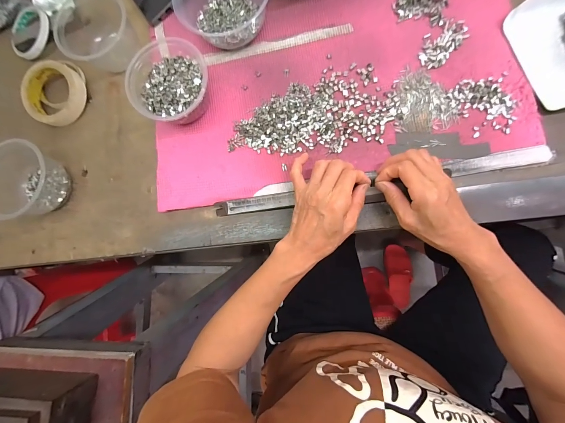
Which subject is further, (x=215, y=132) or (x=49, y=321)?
(x=49, y=321)

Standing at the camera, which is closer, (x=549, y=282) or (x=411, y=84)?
(x=411, y=84)

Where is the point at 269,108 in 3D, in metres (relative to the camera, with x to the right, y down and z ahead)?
(-0.018, -0.149, 0.378)

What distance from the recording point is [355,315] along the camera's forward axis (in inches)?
22.24

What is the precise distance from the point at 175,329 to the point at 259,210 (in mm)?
382

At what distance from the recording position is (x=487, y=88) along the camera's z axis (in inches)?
13.47

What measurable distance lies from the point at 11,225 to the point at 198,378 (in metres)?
0.40

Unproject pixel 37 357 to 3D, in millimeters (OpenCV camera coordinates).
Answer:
(-409, 244, 439)

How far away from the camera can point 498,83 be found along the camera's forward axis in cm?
34.1

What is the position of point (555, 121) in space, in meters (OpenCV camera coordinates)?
(0.347, -0.114, 0.333)

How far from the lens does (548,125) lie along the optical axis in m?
0.33

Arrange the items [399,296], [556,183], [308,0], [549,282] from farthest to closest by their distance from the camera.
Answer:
[399,296] > [549,282] > [308,0] > [556,183]

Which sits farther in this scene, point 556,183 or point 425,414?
point 556,183

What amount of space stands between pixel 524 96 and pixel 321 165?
0.28m

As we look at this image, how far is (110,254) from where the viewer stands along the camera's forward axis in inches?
15.83

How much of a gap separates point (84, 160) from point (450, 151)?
551 millimetres

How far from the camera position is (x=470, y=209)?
33.9 centimetres

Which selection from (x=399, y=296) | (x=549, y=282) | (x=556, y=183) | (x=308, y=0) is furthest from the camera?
(x=399, y=296)

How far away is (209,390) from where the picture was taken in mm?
286

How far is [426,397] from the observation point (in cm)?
27.6

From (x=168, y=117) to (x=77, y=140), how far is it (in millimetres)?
202

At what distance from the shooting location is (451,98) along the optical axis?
1.140ft

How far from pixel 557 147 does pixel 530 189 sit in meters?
0.07
